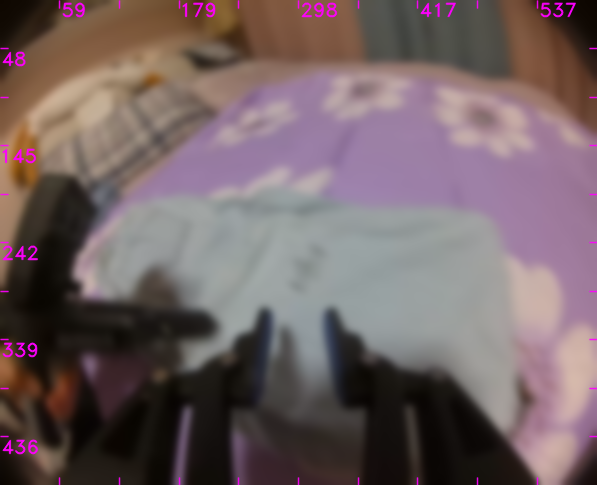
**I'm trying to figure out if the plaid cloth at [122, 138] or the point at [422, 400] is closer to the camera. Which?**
The point at [422, 400]

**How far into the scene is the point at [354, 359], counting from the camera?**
8.0 cm

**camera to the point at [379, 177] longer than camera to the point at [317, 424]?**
Yes

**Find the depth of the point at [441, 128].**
28.9 cm

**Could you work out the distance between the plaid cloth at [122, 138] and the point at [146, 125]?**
9.6 cm

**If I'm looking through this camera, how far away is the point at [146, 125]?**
57.1 cm

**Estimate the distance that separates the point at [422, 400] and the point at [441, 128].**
40.1 cm

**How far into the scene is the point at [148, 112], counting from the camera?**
57.5 cm

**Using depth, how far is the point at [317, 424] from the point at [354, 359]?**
5.8 cm

